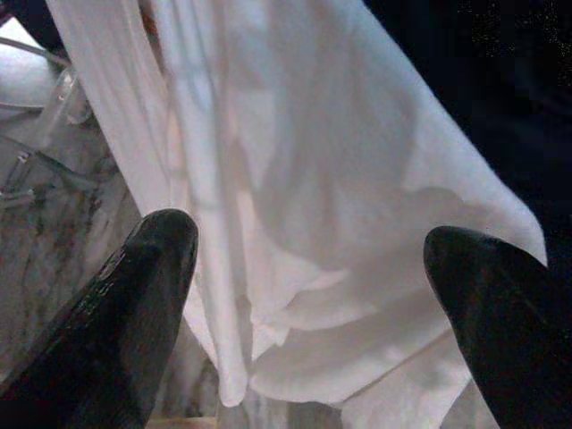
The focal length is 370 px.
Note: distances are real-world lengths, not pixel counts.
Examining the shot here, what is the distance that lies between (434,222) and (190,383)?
0.731m

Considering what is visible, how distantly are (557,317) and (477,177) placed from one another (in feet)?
0.140

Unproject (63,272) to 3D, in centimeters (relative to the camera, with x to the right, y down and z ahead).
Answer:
(-53.6, 13.6, 85.3)

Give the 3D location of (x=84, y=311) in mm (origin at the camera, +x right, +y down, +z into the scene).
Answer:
(-33, 16, 59)

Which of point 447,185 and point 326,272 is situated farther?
point 326,272

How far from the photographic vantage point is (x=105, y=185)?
3.292 ft

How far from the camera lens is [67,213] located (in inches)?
37.28

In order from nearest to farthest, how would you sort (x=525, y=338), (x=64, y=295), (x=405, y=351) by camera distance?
(x=525, y=338) → (x=405, y=351) → (x=64, y=295)

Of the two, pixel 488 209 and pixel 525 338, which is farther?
pixel 488 209

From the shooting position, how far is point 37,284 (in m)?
0.837

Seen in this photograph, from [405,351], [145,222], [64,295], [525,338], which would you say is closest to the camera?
[525,338]

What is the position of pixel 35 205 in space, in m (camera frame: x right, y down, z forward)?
(-0.681, -0.026, 0.961)

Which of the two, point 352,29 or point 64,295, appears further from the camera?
point 64,295

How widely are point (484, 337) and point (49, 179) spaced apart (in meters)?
1.154

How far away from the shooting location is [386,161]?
0.114 m

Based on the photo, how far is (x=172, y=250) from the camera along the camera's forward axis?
76 mm

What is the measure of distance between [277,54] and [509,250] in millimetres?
98

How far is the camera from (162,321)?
73 mm

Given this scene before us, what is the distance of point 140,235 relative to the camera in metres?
0.080

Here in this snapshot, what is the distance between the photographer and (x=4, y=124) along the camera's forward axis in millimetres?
1133

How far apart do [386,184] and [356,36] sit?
0.046 m

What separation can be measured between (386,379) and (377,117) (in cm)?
11.2

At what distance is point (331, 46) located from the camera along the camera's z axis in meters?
0.110
